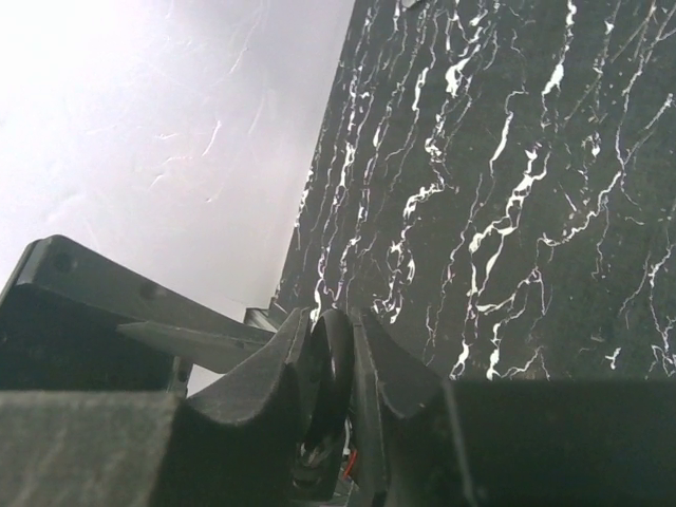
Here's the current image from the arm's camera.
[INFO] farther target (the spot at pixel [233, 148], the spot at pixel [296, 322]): the spot at pixel [233, 148]
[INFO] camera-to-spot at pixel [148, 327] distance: 18 cm
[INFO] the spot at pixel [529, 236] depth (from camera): 40 cm
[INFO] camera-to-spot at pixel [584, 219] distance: 37 cm
